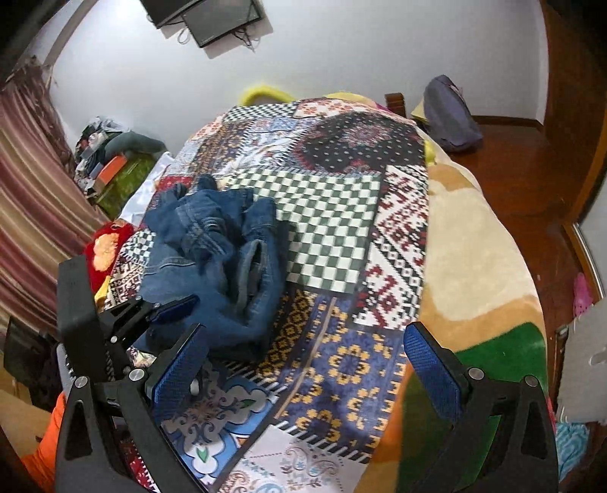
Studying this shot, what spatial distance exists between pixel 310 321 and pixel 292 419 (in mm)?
111

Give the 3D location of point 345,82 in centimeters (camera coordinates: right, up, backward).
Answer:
(23.9, 103.9, -110.2)

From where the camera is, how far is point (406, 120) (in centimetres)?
48.7

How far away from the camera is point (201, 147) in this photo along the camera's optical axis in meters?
0.632

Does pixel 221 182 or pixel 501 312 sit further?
pixel 221 182

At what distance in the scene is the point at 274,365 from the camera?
0.744 feet

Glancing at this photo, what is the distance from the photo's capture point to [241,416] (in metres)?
0.183

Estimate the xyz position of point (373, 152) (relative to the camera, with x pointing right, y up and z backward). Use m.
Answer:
(0.119, 0.179, -0.368)

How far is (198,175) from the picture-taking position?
58.5cm

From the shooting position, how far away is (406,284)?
22.8 cm

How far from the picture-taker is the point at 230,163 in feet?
1.556

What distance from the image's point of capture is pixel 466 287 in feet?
0.638

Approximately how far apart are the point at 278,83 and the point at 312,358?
4.820 ft

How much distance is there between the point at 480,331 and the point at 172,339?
11.18 inches

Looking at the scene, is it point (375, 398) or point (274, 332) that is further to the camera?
point (274, 332)

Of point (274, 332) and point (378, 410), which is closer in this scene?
point (378, 410)

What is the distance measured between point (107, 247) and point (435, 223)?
90.2cm
